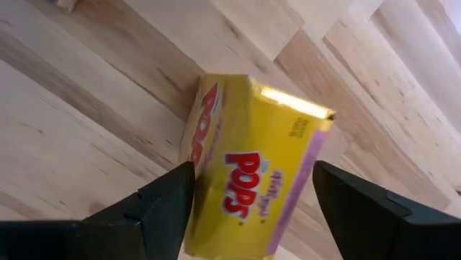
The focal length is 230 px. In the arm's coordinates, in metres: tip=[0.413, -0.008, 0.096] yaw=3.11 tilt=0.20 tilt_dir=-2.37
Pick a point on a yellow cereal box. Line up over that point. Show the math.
Yellow cereal box: at (251, 173)
Where the gripper would land: (257, 170)
Offset right in the picture ≈ -0.008 m
Offset up in the picture ≈ 0.009 m
Picture right, in the arm's axes = (cos(yaw), sin(yaw)) = (cos(3.11), sin(3.11)) = (-1.000, 0.032)
Picture up, in the arm's axes = (-sin(yaw), cos(yaw)) = (-0.032, -1.000)
Move = offset right · picture right + offset up · picture up = -0.008 · (-1.000, 0.032) + 0.009 · (-0.032, -1.000) = (0.008, -0.009) m
Goal = tip + move = (0.413, -0.008) + (0.008, -0.009) = (0.421, -0.017) m
Distance to move = √(0.008² + (-0.009)²) = 0.012 m
Lined up before the move (within 0.02 m)? 0.012 < 0.02, so yes
